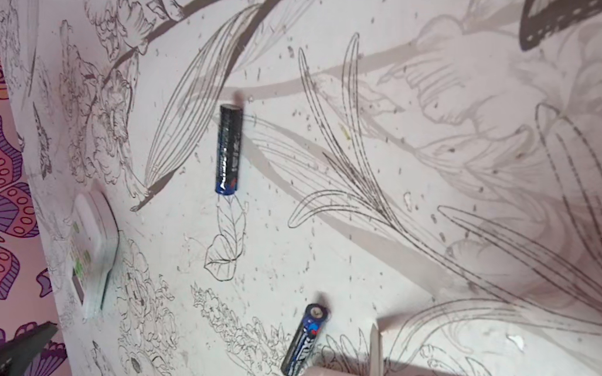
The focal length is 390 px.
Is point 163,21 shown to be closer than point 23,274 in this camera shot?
Yes

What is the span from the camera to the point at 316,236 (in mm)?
176

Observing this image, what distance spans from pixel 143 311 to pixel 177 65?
211 millimetres

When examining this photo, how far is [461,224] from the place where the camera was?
0.392ft

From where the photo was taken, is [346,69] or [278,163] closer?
[346,69]

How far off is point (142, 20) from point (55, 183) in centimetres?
32.4

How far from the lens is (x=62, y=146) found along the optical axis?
47.9 centimetres

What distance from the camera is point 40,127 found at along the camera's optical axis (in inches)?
21.19

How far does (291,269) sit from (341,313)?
35mm

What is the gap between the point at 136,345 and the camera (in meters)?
0.397

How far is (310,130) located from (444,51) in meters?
0.067

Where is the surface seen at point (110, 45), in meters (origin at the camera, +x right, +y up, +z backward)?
(-0.132, 0.093, -0.328)

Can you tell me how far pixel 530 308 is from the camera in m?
0.104

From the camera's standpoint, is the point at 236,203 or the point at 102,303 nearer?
the point at 236,203

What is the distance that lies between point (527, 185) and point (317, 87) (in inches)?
3.58

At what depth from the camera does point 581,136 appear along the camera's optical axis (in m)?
0.091

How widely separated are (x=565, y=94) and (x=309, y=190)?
107 millimetres

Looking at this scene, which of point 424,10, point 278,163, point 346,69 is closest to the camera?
point 424,10

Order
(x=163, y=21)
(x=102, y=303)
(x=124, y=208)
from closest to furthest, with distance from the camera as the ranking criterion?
1. (x=163, y=21)
2. (x=124, y=208)
3. (x=102, y=303)

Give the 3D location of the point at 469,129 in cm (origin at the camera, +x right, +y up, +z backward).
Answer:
(5.1, 1.6, -11.5)

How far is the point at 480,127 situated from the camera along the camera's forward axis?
0.367 ft

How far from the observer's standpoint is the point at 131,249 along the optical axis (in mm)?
365

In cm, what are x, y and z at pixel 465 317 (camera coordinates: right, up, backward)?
(5.5, -4.0, -12.1)
